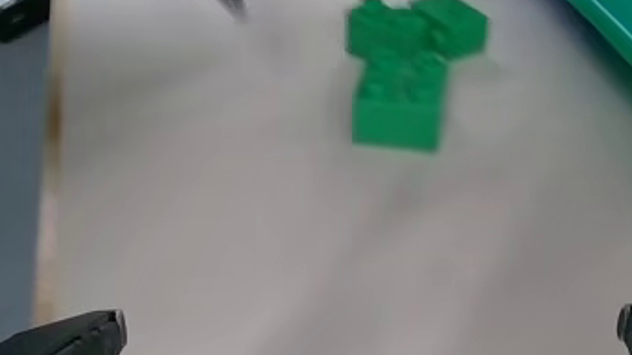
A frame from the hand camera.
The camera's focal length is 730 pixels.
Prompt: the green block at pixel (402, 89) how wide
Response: 0.030 metres

